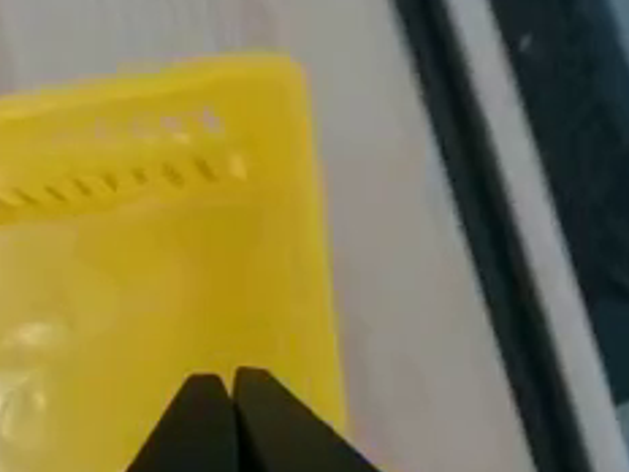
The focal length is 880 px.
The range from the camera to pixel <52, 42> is 26.7 cm.
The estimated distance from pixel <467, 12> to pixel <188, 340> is 17.5 cm.
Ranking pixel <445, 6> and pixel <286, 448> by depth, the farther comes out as pixel <445, 6>.
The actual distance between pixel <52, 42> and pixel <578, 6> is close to 53.0 cm.
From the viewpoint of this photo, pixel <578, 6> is 71.0 cm away.
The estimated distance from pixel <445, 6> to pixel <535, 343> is 12.3 cm.
